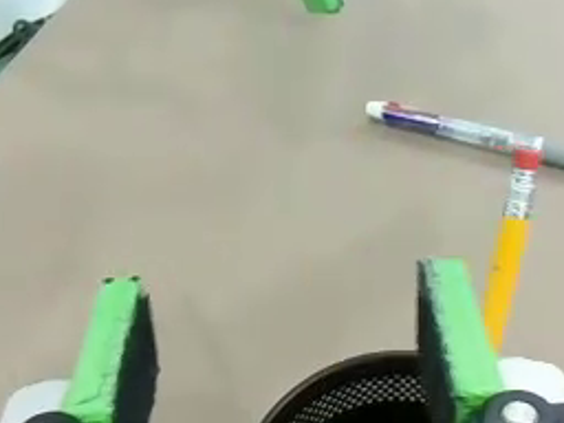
### Please verify whether the lens is less than 400 millimeters from the point at <322, 393>.
Yes.

### Please verify whether the lens is less than 900 millimeters from the point at <106, 161>.
Yes.

### Please verify whether the lens is less than 200 millimeters from the point at <164, 14>.
No.

### Please verify whether the lens is less than 200 millimeters from the point at <267, 100>.
No.

